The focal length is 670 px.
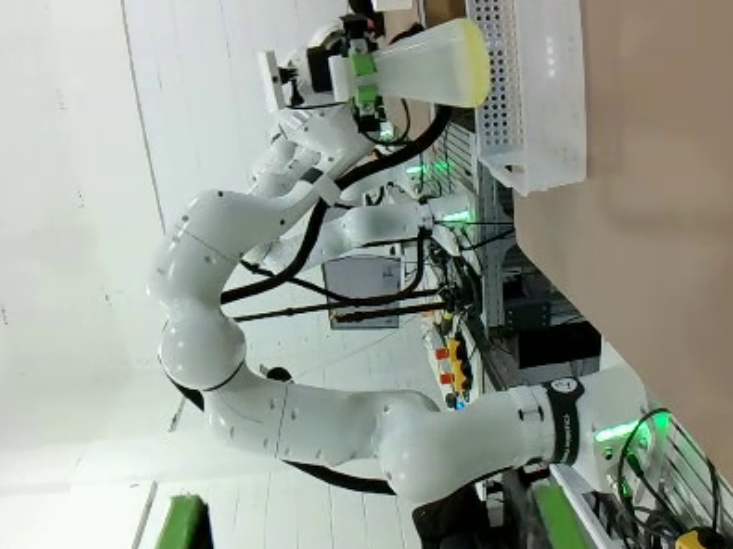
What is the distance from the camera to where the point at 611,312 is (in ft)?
2.267

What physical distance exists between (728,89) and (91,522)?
3.314 meters

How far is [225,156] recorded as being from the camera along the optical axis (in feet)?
13.575

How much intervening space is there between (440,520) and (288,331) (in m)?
1.730

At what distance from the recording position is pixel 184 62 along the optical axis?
12.792 ft

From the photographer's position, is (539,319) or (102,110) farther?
(102,110)

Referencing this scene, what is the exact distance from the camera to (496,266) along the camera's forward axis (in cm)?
196.6

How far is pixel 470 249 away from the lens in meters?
1.939

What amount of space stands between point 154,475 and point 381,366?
4.611 ft

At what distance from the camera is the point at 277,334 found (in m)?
4.213

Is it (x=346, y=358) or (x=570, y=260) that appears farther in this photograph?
(x=346, y=358)

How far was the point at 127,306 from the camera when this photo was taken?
4.299 metres

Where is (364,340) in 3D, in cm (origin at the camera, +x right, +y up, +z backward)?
(-1.0, -39.7, -405.2)

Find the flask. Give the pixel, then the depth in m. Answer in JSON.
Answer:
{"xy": [427, 67], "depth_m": 0.713}

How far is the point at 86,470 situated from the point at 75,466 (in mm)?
86

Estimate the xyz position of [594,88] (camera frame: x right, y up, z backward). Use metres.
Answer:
(0.235, 0.195, -0.650)

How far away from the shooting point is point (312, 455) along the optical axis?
905 mm

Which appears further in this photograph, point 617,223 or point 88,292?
point 88,292
